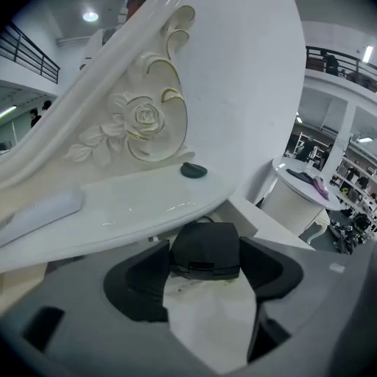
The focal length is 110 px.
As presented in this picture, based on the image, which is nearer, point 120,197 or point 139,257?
point 139,257

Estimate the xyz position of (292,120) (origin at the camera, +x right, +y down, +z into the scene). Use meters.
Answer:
(1.023, -0.694, 0.721)

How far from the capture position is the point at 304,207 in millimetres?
437

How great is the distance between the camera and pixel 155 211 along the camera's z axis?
0.137 m

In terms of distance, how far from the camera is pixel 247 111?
33.1 cm

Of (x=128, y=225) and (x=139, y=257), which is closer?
(x=139, y=257)

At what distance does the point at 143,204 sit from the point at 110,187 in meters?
0.071

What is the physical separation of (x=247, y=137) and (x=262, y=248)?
1.581 feet

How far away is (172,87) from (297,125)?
6.012 m

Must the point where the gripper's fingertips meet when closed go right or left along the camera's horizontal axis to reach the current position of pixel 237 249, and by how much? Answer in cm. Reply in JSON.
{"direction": "right", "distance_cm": 2.5}

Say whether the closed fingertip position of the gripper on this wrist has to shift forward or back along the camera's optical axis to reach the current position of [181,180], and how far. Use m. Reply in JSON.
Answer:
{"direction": "forward", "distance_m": 0.089}

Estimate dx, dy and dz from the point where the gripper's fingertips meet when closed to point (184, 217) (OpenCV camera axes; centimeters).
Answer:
(-2.6, -1.6, 2.6)

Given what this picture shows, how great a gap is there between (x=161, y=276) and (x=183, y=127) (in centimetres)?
23.0

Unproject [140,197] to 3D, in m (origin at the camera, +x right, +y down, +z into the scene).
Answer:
(-0.069, 0.013, 0.155)

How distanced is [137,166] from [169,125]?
0.093 meters

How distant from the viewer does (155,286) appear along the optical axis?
78 mm

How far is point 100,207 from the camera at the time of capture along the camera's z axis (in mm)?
131

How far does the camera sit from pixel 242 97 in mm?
279

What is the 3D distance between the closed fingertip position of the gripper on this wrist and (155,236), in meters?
0.063

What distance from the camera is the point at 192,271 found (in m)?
0.088

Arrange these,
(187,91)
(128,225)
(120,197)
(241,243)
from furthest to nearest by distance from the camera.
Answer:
(187,91), (120,197), (128,225), (241,243)

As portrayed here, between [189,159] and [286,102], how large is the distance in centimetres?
87.3

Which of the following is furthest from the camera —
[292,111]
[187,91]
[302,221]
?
[292,111]

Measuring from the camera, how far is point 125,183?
0.176 metres

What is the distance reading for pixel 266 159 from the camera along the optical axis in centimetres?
70.2

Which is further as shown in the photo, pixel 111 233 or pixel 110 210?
pixel 110 210

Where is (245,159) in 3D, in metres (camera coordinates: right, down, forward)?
(0.281, -0.146, 0.498)
